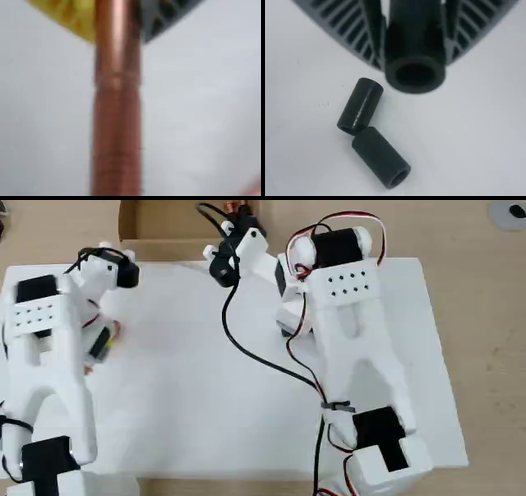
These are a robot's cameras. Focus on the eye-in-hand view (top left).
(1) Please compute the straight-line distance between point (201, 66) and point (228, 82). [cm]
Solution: It comes to 2.3 centimetres.
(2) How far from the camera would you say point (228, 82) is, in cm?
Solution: Somewhere near 19.0 centimetres.
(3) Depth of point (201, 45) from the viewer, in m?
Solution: About 0.183 metres from the camera.
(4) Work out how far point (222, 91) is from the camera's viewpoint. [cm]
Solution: Depth: 19.3 centimetres.
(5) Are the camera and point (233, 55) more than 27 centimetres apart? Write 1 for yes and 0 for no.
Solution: 0
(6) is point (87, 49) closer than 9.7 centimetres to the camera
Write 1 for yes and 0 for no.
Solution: 0
